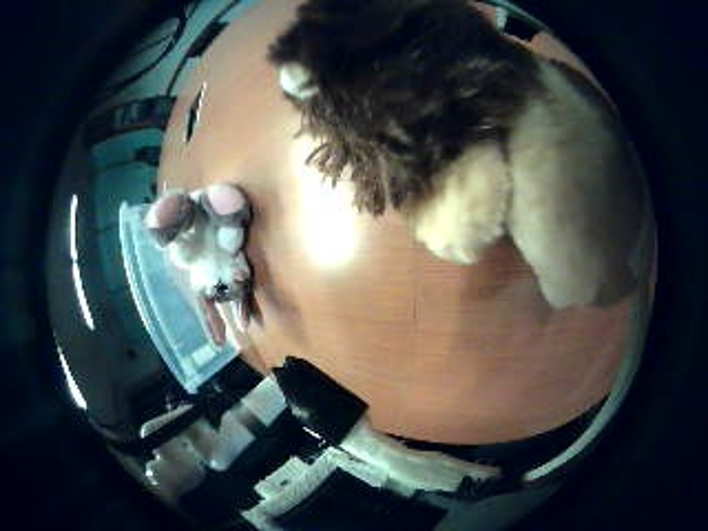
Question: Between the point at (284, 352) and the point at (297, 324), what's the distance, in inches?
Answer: I'd say 3.6 in.

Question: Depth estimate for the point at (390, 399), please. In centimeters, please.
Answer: 15.3 cm from the camera.

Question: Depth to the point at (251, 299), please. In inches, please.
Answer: About 8.7 in from the camera.

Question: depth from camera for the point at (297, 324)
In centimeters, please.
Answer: Estimated at 18.1 cm.

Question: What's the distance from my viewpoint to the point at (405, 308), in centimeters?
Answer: Somewhere near 11.4 cm.

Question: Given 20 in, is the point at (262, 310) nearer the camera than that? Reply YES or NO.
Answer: YES

